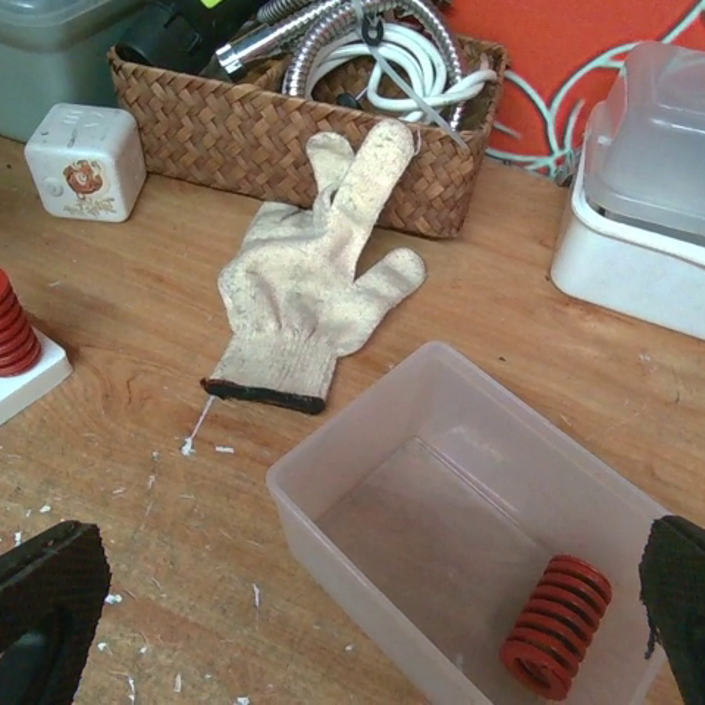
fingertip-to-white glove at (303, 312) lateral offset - Left 46 mm
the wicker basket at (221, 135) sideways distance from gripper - Left 109 mm
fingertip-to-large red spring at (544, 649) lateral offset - Right 69 mm
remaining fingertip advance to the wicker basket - 344 mm
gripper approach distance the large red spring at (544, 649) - 80 mm
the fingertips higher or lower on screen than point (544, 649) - Higher
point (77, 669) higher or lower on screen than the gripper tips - Lower
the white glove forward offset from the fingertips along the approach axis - 254 mm
